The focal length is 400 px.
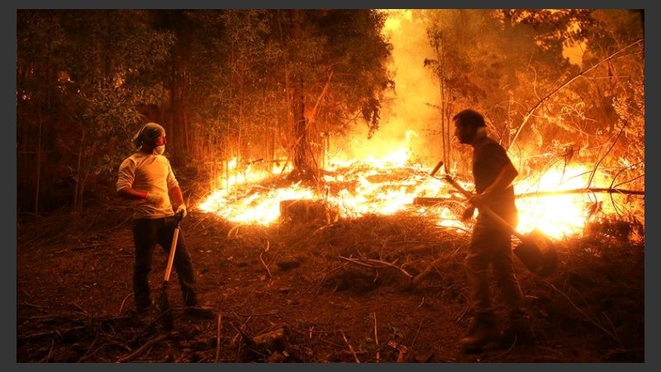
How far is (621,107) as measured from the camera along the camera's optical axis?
7164mm

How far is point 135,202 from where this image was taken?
425 centimetres

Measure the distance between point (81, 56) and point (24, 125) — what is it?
106 inches

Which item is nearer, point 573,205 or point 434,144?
point 573,205

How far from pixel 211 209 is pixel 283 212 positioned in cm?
215

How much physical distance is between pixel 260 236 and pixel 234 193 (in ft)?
9.40

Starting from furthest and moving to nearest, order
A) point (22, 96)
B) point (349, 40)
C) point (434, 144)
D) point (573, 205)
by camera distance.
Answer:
point (434, 144)
point (349, 40)
point (22, 96)
point (573, 205)

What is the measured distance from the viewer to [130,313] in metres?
4.32

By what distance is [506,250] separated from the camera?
3.69 metres

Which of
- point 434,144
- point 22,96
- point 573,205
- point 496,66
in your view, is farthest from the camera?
point 434,144

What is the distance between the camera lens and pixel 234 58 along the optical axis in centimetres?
939

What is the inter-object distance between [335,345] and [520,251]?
2017 mm

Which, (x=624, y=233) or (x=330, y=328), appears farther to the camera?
(x=624, y=233)

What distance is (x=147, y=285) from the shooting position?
4.31 m

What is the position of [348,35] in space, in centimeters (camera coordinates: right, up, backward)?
(51, 431, -1138)

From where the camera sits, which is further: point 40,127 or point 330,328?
point 40,127

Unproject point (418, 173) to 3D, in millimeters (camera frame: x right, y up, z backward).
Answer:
(2326, 339, -10469)

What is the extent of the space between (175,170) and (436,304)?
8992 mm

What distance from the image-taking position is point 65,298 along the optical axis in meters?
5.08

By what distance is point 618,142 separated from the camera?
25.4 feet

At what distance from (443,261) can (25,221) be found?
30.2ft

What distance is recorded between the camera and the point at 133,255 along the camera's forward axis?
681cm

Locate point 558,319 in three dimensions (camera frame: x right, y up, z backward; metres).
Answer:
(2.28, -1.34, -3.97)
